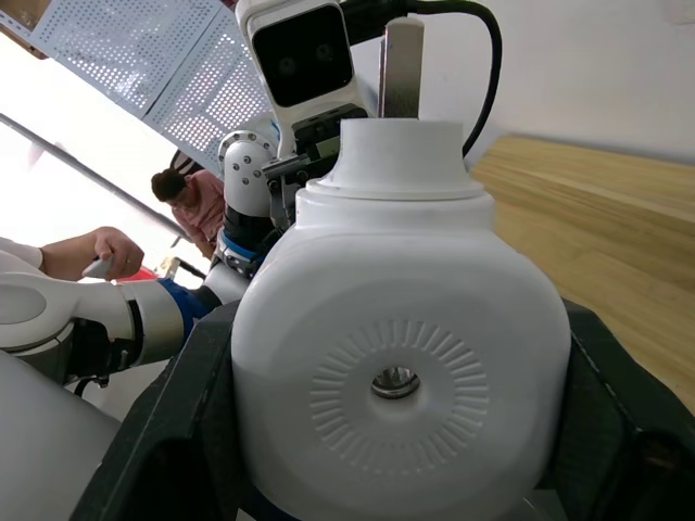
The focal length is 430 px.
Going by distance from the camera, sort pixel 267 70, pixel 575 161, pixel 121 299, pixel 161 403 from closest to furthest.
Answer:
pixel 161 403
pixel 267 70
pixel 121 299
pixel 575 161

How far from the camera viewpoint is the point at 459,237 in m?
0.067

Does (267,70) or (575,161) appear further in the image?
(575,161)

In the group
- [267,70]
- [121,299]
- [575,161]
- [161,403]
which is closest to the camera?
[161,403]

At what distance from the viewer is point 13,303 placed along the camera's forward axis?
0.261 m

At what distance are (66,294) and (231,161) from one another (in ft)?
0.486

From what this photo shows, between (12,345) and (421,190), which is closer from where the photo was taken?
(421,190)

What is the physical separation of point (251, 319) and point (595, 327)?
5.9 centimetres

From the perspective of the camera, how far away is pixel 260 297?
2.63 inches

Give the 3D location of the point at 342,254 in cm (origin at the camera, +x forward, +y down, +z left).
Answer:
(6.5, 0.0, 0.1)

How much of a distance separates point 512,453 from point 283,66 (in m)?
0.188

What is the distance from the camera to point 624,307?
15.36 inches

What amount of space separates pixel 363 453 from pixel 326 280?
0.101 feet

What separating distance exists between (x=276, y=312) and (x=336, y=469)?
0.030 m

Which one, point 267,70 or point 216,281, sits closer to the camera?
point 267,70

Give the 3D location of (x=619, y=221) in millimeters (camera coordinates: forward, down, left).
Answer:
(450, -38, -290)

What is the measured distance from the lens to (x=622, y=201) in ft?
1.516

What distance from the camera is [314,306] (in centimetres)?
6.7

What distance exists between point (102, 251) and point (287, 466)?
0.831 m

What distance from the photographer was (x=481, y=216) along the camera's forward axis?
70mm

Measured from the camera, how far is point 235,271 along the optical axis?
1.245ft

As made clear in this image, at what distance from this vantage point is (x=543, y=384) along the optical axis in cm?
6.9

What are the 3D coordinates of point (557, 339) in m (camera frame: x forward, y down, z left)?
(0.068, 0.013, -0.034)
